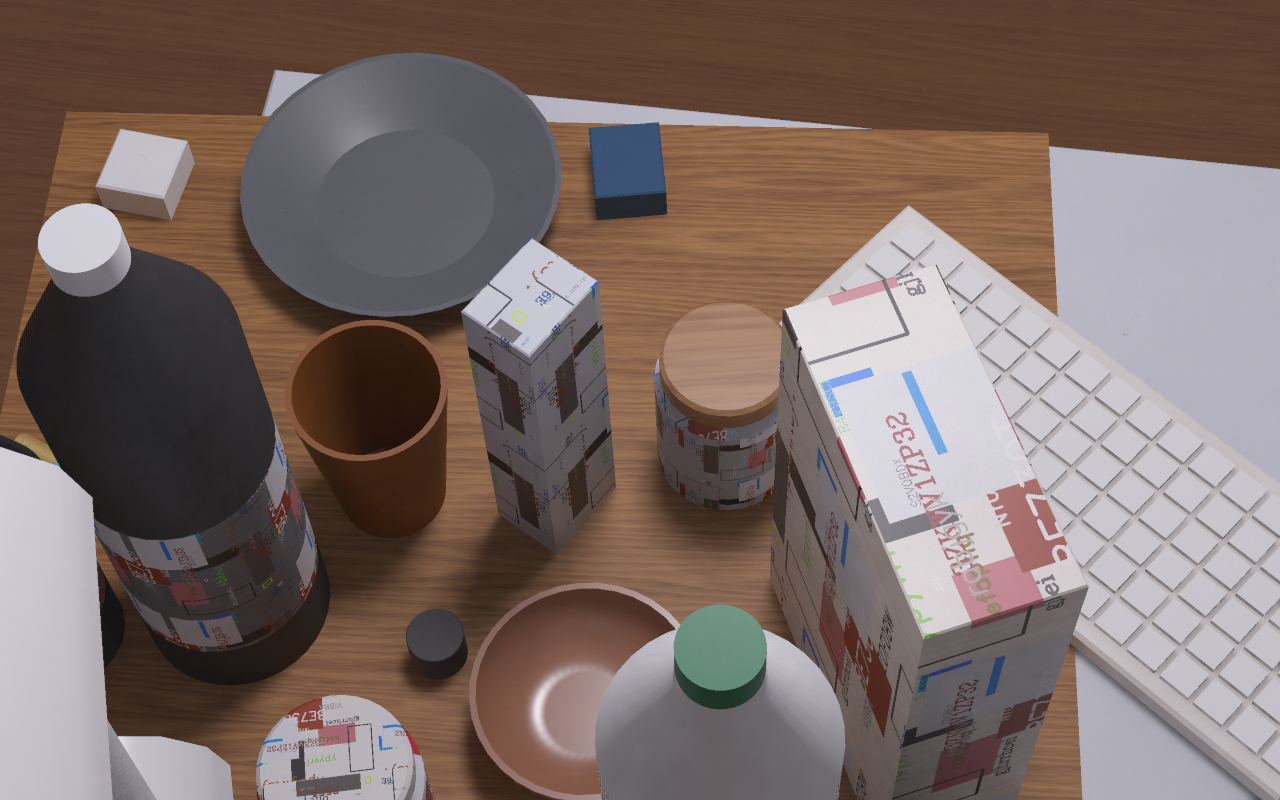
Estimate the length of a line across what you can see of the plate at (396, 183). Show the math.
Physical size ~ 16.6 cm
Edge pixels: (283, 281), (513, 84)
Size in the image = sqrt((513 - 283)**2 + (281 - 84)**2) = 303 px
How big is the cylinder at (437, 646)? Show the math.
Physical size ~ 3.3 cm
Edge pixels: (428, 610), (445, 677)
Size in the image = sqrt((445 - 428)**2 + (677 - 610)**2) = 69 px
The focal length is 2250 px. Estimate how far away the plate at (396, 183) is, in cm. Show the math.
Distance = focal length * physical size / size in the image = 2250 * 16.6 / 303 = 123.3 cm
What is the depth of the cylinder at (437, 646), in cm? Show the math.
Distance = focal length * physical size / size in the image = 2250 * 3.3 / 69 = 107.6 cm
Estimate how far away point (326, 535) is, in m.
1.093
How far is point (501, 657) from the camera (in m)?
1.039
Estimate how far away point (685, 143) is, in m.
1.204
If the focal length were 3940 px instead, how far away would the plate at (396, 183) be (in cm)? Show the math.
Distance = focal length * physical size / size in the image = 3940 * 16.6 / 303 = 215.9 cm
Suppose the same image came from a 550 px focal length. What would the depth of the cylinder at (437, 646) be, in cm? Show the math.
Distance = focal length * physical size / size in the image = 550 * 3.3 / 69 = 26.3 cm
